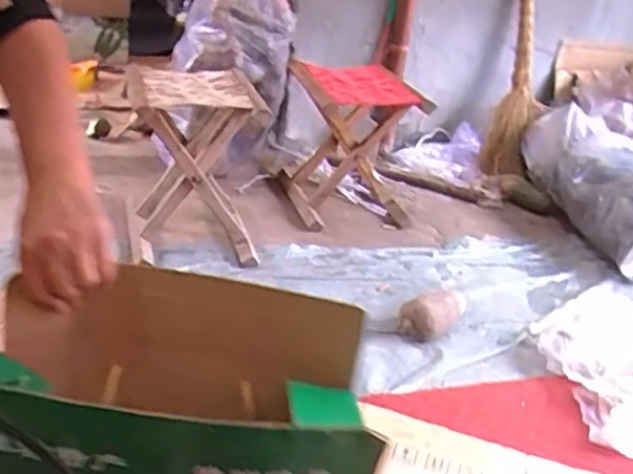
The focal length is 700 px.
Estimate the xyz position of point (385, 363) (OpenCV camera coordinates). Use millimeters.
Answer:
(125, 228, 1264)

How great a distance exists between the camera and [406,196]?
1.946 m

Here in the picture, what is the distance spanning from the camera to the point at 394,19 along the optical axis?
6.768 feet

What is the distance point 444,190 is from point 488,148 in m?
0.300

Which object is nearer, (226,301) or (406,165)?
(226,301)

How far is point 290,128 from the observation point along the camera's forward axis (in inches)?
85.54

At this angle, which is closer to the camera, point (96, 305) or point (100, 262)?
point (100, 262)

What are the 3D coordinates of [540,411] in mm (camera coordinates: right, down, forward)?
(357, 279, 1119)

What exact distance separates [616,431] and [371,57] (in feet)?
4.428

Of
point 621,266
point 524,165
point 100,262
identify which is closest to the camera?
point 100,262

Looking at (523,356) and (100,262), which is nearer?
(100,262)

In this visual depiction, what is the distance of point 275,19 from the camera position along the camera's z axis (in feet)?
5.985

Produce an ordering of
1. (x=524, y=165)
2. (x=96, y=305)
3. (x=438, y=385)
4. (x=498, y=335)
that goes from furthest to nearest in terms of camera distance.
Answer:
(x=524, y=165) > (x=498, y=335) > (x=438, y=385) > (x=96, y=305)

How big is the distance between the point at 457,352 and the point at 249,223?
635mm

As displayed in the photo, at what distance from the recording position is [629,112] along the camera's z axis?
7.767 feet

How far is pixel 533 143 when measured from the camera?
6.454 ft

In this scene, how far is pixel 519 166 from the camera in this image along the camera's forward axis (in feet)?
6.682

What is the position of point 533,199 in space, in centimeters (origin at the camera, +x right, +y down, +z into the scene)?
(61.4, -10.5, 198.0)

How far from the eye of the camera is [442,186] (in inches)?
78.25

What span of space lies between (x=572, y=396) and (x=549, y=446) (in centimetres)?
14.1

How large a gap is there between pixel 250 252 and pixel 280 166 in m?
0.571

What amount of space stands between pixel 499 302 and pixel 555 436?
0.430 m

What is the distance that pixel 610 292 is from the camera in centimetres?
156.9
